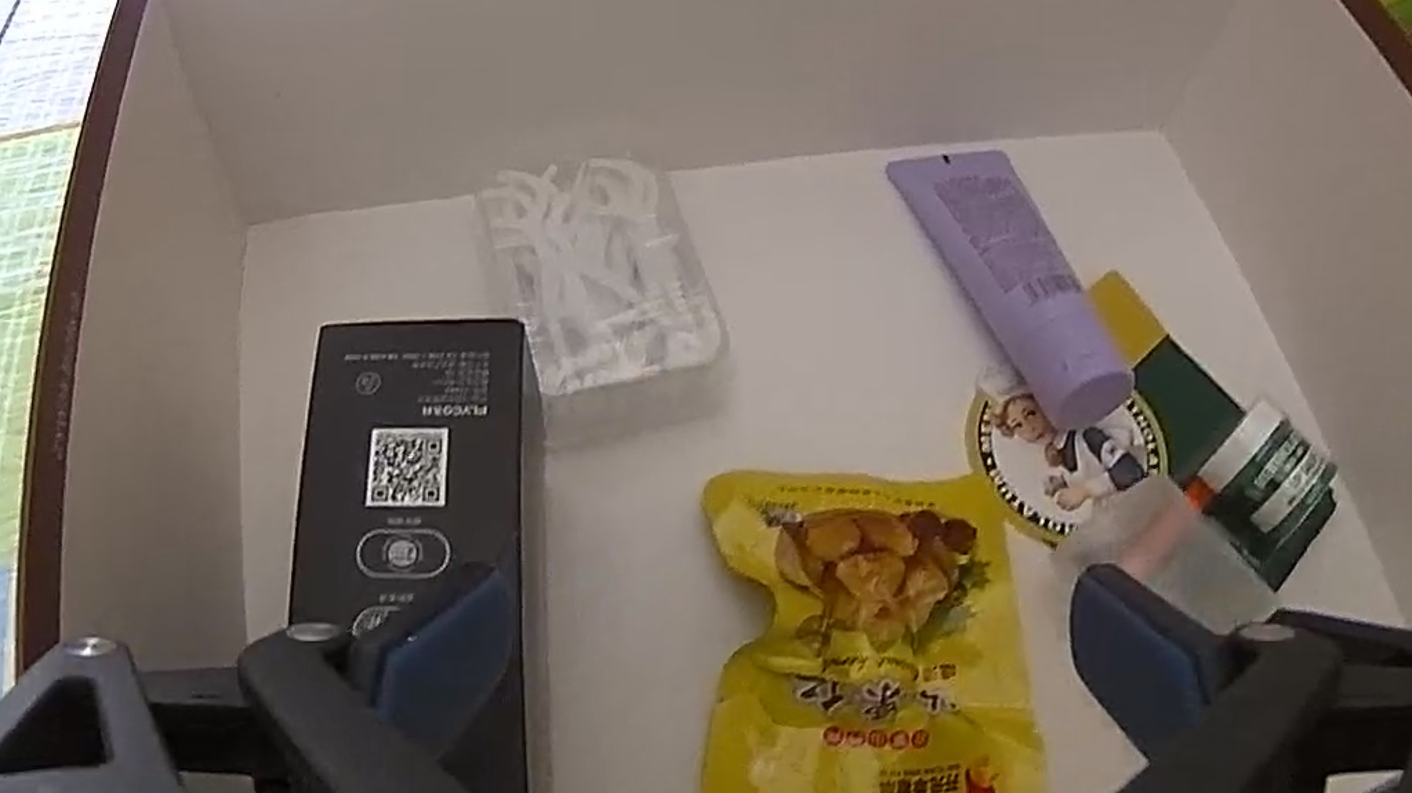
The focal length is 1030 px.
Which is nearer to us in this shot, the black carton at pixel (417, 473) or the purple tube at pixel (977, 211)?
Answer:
The black carton.
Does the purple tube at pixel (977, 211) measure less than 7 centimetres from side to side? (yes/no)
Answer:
Yes.
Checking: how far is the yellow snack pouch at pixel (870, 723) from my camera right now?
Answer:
~23.4 centimetres.
